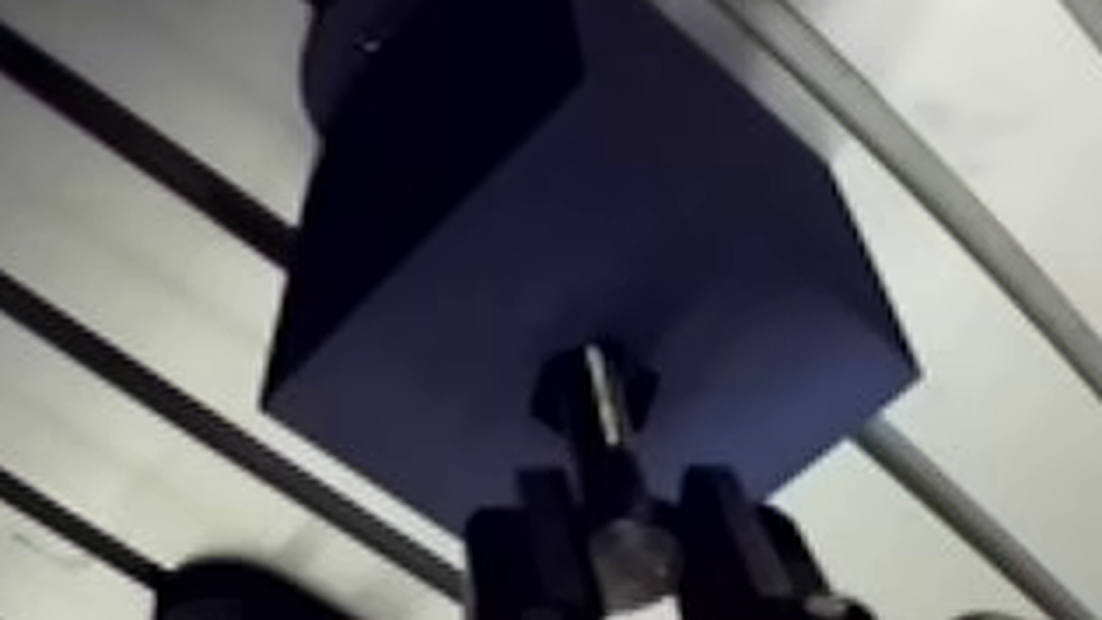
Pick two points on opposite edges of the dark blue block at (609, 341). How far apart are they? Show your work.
True size ≈ 10.1 cm
Edges: (340, 101), (771, 485)
Size in pixels = sqrt((771 - 340)^2 + (485 - 101)^2) = 577 px
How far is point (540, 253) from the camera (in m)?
0.189
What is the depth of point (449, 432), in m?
0.209
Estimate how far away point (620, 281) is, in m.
0.191
